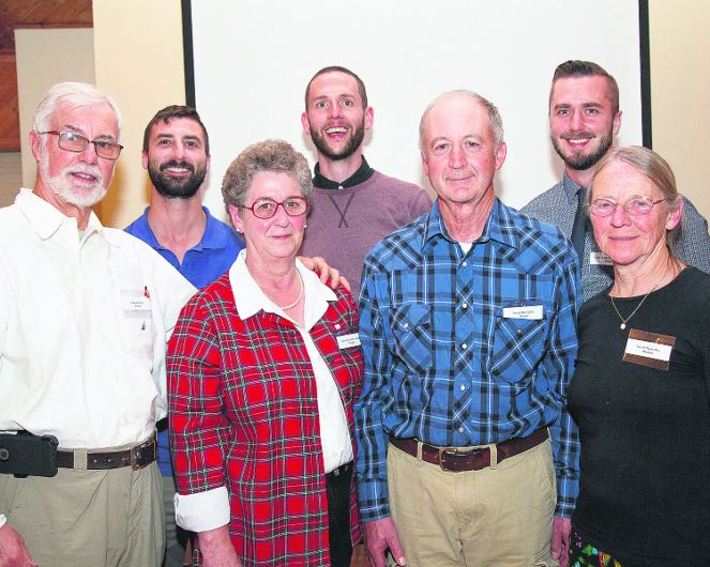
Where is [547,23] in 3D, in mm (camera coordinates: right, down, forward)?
(1086, -1469, 3818)

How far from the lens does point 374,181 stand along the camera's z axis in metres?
3.21

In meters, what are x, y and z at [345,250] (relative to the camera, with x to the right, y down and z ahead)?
(-0.04, -0.14, 2.99)

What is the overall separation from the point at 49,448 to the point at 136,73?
2527mm

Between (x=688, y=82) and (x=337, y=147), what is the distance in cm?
216

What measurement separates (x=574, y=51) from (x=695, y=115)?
0.79 m

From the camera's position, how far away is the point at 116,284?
223 cm

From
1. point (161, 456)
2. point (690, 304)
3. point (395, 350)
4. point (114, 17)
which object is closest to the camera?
point (690, 304)

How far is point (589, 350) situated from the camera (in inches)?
79.5

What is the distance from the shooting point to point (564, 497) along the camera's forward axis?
2156mm

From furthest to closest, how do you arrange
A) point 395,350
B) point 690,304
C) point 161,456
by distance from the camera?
point 161,456 → point 395,350 → point 690,304

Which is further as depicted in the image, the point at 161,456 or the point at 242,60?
the point at 242,60

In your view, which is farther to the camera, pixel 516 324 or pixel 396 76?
pixel 396 76

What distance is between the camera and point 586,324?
2.09 m

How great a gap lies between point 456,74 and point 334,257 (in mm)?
1525

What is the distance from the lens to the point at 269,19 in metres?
3.80

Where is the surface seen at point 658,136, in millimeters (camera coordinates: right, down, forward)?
(1739, -845, 3889)

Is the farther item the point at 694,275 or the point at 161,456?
the point at 161,456

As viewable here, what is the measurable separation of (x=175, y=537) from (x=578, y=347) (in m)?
1.86

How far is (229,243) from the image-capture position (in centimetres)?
303

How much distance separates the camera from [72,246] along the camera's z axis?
214 cm

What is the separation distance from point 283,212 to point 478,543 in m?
1.20

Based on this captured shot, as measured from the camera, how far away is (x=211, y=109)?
384 cm
